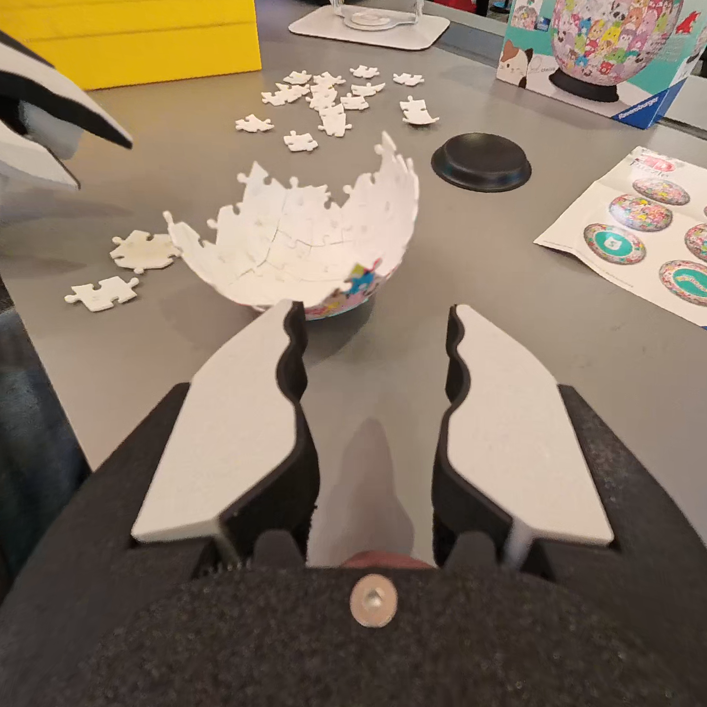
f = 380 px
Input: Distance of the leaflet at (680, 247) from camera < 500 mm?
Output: yes
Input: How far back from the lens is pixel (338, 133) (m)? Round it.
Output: 0.38 m
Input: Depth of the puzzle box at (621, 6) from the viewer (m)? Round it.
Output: 0.33 m
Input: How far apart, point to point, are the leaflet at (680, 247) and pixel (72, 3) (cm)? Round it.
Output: 60 cm
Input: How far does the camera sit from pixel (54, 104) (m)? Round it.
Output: 0.24 m
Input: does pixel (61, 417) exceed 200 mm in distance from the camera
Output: yes
